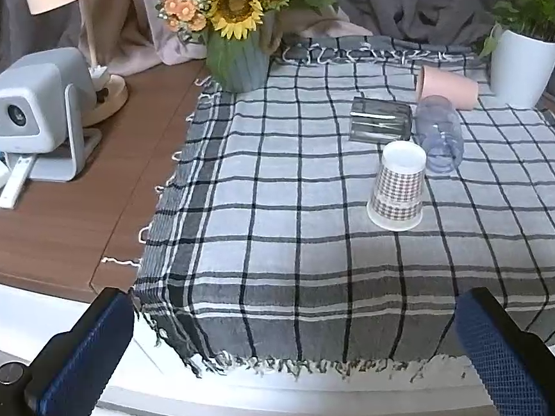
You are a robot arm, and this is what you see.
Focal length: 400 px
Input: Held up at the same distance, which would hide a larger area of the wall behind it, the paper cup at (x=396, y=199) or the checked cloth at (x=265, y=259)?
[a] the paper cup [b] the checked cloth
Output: b
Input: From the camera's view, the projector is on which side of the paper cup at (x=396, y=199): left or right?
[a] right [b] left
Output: b
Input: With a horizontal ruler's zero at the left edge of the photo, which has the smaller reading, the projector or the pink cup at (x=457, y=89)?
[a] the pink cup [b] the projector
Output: b
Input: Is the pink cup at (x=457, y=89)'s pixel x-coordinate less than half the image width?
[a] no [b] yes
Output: a
